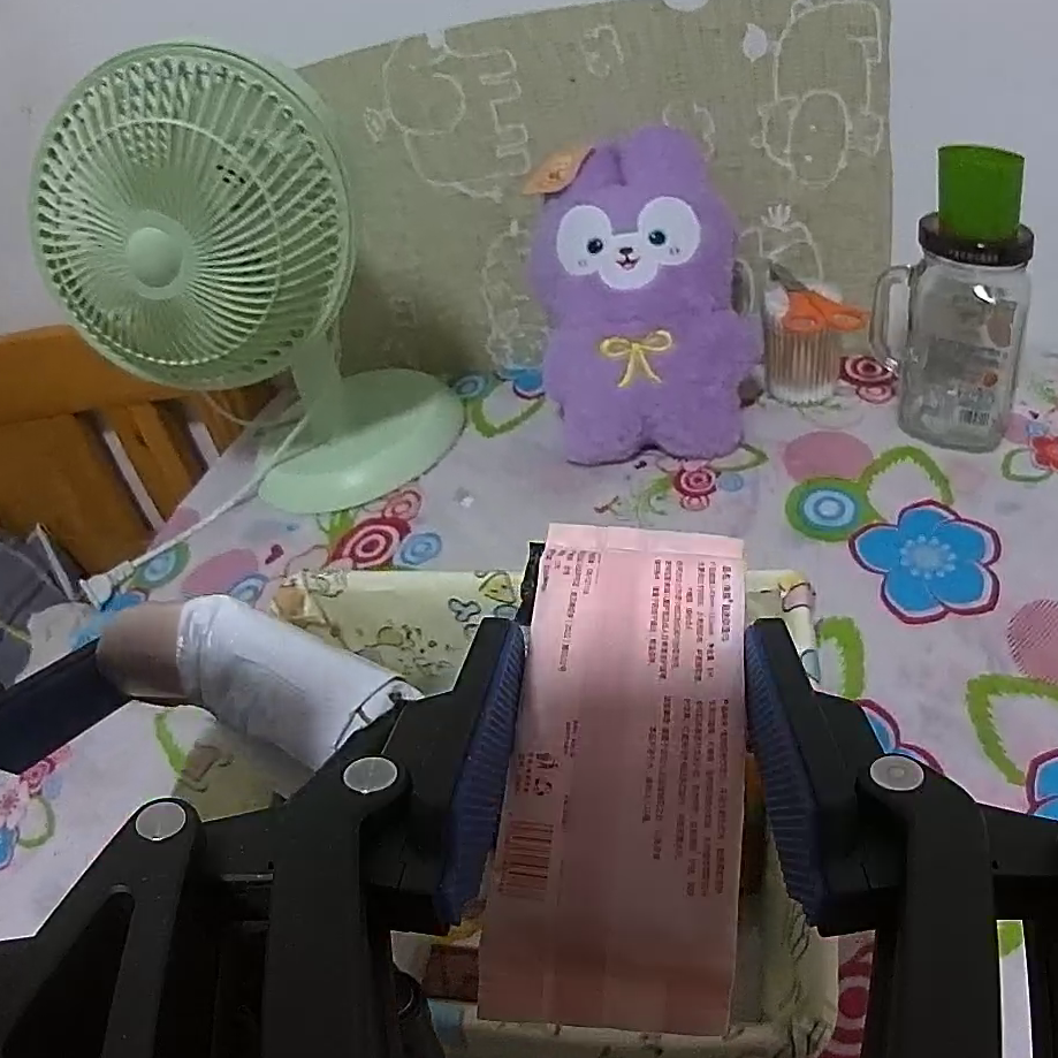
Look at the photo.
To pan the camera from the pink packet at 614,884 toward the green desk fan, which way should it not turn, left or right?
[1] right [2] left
1

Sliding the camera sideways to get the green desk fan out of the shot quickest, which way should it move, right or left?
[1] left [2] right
2

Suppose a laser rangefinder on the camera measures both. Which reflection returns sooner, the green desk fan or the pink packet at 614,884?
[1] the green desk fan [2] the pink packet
2

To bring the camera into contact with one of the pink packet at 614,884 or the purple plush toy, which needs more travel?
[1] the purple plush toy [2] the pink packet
1

